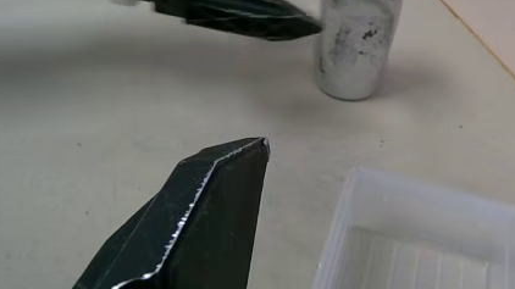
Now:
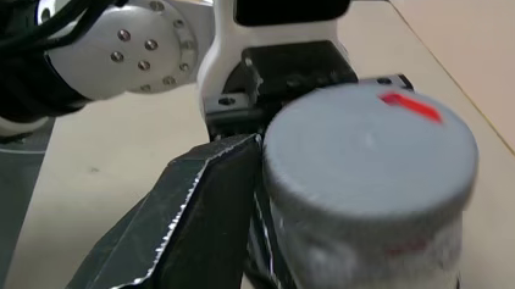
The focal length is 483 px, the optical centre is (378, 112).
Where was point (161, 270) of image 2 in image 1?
on the gripper
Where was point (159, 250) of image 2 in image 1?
on the gripper
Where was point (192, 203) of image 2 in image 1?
on the gripper
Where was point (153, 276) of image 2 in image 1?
on the gripper
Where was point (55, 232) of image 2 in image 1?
out of view
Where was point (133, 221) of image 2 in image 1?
on the gripper
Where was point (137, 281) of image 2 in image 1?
on the gripper
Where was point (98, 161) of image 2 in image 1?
out of view
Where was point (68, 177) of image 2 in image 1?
out of view
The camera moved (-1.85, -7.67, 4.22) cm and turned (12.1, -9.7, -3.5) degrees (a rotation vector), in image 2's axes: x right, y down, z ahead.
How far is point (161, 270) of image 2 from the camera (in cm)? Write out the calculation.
Same point in image 1: it moves with the camera, so can't triangulate
Depth by eye ≈ 5.8 cm
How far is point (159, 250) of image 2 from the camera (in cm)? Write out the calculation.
Same point in image 1: it moves with the camera, so can't triangulate
Depth by eye ≈ 5.9 cm
